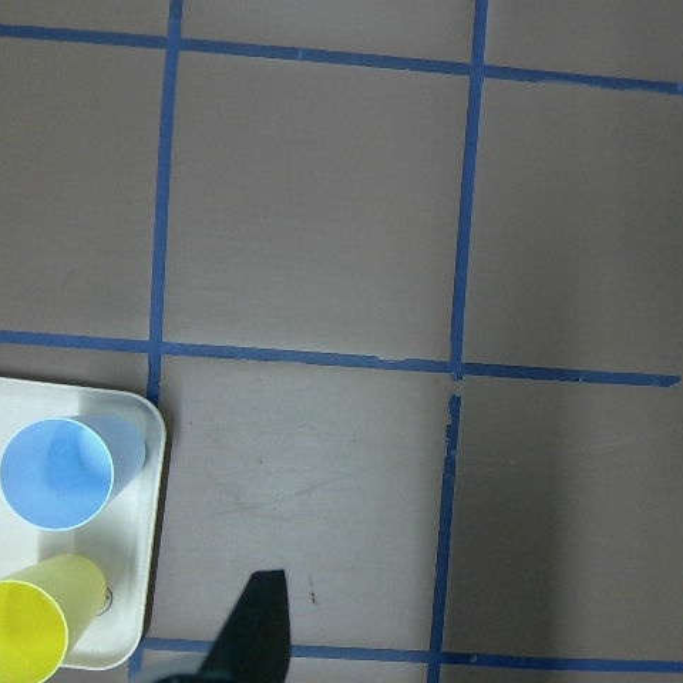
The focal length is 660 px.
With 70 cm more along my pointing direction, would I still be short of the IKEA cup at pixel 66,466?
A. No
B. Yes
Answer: A
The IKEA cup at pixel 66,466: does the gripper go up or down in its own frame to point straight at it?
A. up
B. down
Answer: B
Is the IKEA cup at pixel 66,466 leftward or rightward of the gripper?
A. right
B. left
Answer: B
